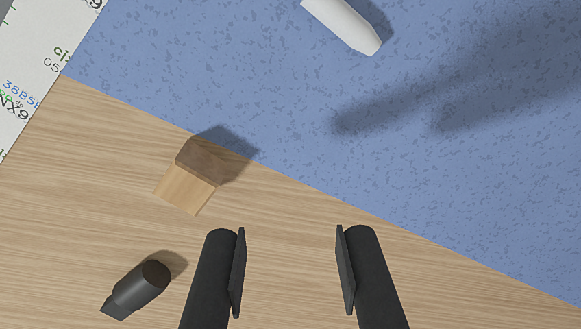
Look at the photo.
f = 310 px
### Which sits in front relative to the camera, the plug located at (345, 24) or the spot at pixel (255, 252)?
The plug located at (345, 24) is closer to the camera.

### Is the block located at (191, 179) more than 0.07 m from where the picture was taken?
Yes

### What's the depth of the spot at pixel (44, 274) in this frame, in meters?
The camera is 0.179 m from the spot at pixel (44, 274).

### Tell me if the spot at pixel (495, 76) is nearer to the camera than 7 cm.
No

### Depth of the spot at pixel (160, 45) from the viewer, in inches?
I'd estimate 4.6 in.

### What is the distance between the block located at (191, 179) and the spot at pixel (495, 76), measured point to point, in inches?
Straight line: 4.9 in.

